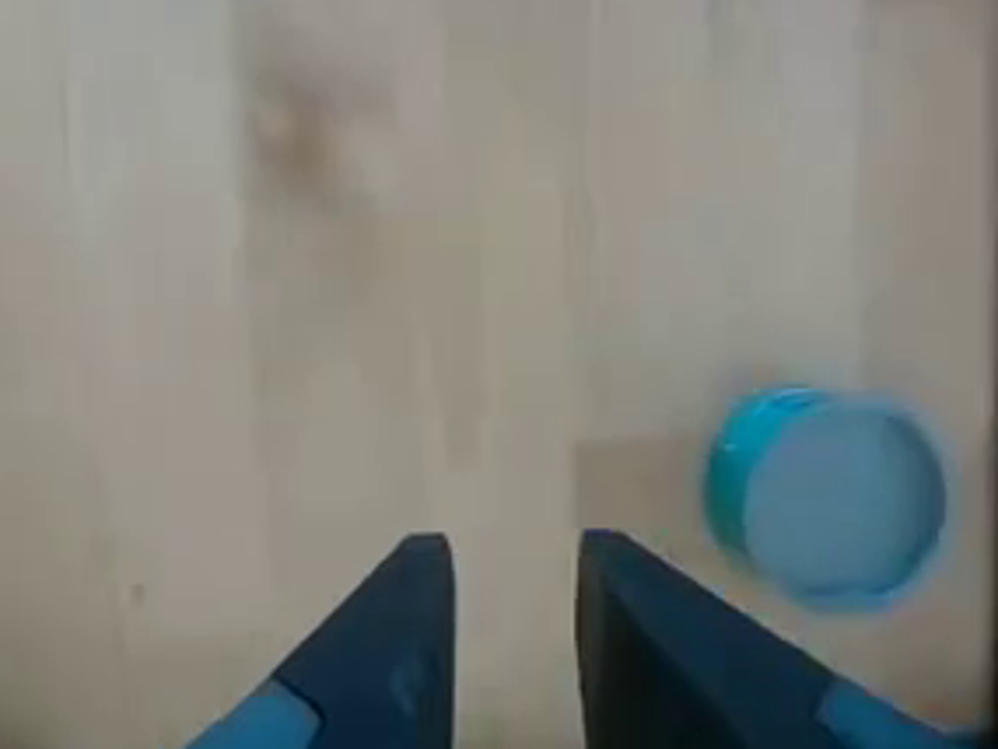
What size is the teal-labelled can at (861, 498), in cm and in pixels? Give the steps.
Actual size ≈ 6.9 cm
Endpoints: (705, 498), (947, 498)
Apparent size = 947 - 705 = 242 px
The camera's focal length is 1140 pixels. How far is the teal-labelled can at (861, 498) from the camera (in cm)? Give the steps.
Depth = focal length · actual size / apparent size = 1140 · 6.9 / 242 = 32.5 cm
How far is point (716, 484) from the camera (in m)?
0.344
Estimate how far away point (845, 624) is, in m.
0.366
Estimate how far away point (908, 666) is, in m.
0.372
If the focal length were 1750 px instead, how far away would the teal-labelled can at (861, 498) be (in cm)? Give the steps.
Depth = focal length · actual size / apparent size = 1750 · 6.9 / 242 = 49.9 cm
